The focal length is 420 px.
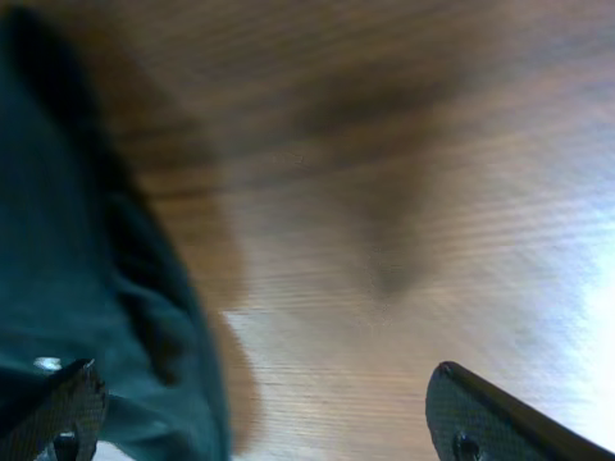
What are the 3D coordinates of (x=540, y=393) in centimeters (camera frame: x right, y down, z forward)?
(6.2, 4.4, 11.8)

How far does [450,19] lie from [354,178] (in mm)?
40

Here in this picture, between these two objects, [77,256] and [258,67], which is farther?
[77,256]

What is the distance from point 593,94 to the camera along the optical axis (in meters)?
0.088

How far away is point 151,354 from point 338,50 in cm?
12.3

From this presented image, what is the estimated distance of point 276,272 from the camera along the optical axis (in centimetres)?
12.6

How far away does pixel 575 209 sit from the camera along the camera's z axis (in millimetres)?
98

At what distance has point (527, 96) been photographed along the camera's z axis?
91 mm

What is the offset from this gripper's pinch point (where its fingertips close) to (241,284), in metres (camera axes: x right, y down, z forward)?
(-0.011, -0.017, 0.038)

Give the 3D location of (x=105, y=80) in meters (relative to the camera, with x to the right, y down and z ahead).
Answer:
(-0.059, -0.044, 0.116)

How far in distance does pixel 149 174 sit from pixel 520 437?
11.2 centimetres

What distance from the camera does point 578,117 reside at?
0.091 meters

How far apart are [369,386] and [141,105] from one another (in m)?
0.110

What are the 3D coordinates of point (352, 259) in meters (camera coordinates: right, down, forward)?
(0.012, 0.008, 0.118)

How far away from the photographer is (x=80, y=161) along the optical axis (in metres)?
0.127

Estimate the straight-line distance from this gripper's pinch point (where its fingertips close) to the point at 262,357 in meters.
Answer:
0.049

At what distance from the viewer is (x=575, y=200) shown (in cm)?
9.7

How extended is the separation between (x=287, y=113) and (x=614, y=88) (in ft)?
0.222

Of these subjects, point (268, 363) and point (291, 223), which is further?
point (268, 363)

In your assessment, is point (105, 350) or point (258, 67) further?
point (105, 350)

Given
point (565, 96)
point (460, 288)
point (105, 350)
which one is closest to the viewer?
point (565, 96)

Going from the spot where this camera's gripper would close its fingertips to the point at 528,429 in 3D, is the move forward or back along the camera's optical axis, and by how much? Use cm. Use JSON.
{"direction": "back", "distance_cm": 2.8}

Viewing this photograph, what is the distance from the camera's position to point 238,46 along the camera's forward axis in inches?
4.04

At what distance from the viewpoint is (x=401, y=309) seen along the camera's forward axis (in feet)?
0.393

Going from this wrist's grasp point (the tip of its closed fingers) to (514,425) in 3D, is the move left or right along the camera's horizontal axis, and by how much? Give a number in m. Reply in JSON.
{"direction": "right", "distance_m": 0.042}

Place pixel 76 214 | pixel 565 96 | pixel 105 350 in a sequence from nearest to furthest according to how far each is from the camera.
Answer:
pixel 565 96 → pixel 76 214 → pixel 105 350

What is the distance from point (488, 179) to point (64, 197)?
0.421 feet
